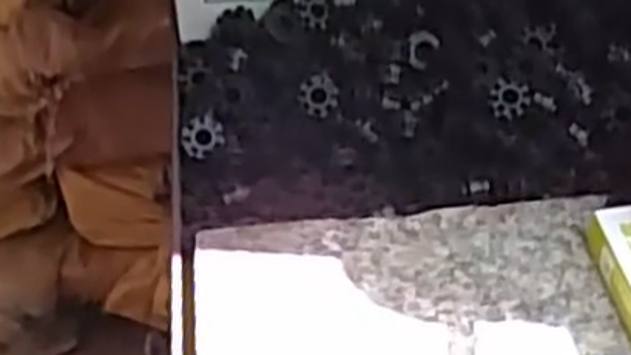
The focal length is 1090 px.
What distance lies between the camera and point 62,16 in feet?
3.574

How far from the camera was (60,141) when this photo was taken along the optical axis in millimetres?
1295

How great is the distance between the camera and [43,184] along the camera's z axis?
4.550 ft

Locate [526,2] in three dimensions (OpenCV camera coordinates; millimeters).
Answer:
(100, -83, 508)

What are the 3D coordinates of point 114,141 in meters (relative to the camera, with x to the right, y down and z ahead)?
(-0.236, -0.043, 1.312)

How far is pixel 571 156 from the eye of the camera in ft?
1.573

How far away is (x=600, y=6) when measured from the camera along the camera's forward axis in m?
0.493

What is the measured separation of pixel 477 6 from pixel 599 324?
0.592ft

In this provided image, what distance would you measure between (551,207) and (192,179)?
161 mm

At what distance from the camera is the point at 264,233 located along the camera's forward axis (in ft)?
1.485

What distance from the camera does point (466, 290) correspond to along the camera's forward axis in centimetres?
42.7

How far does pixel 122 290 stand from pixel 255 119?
3.089 ft

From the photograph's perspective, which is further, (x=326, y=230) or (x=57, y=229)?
(x=57, y=229)

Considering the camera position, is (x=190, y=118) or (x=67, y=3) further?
(x=67, y=3)

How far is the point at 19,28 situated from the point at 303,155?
0.640m

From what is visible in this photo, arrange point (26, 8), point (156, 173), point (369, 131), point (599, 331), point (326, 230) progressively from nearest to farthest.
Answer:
point (599, 331)
point (326, 230)
point (369, 131)
point (26, 8)
point (156, 173)

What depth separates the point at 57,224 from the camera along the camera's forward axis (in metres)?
1.421

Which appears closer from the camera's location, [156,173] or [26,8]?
[26,8]

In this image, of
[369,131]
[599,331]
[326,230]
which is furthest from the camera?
[369,131]

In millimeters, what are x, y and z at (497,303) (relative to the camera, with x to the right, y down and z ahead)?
(71, 49, 422)

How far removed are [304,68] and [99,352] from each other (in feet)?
3.354

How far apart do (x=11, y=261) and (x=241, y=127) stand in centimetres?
101.0

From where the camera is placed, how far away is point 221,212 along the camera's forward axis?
1.596ft
